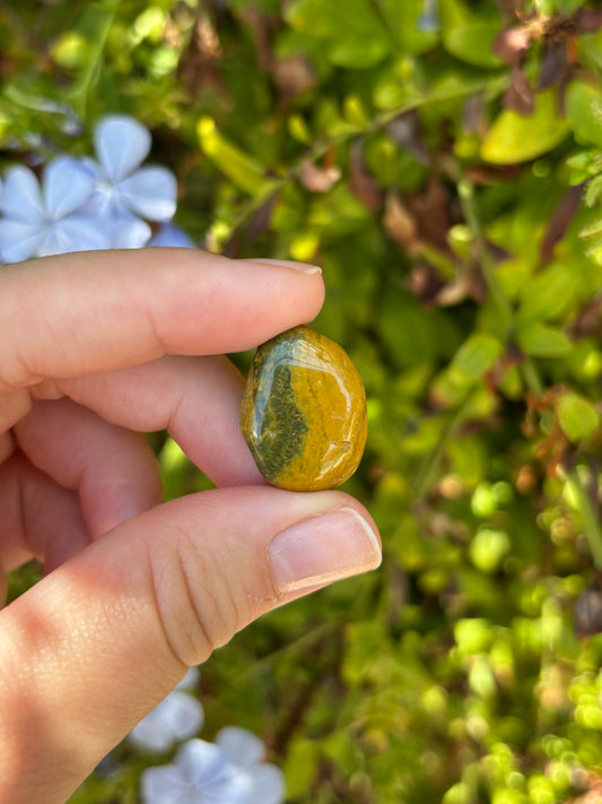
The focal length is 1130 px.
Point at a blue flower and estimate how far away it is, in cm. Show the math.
Position in the image: (128, 182)
Edge pixels: (114, 114), (140, 245)
Size in pixels = √((140 - 114)² + (245 - 114)²) = 134 px
Physical size ≈ 2.6 cm
Depth = focal length × physical size / size in pixels = 1130 × 2.6 / 134 = 21.9 cm
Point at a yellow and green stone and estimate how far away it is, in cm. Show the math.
Position in the image: (304, 412)
Edge pixels: (295, 327), (313, 490)
Size in pixels = √((313 - 295)² + (490 - 327)²) = 164 px
Physical size ≈ 2.5 cm
Depth = focal length × physical size / size in pixels = 1130 × 2.5 / 164 = 17.2 cm
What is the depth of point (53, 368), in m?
0.187
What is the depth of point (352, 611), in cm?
26.9
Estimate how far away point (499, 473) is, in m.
0.255
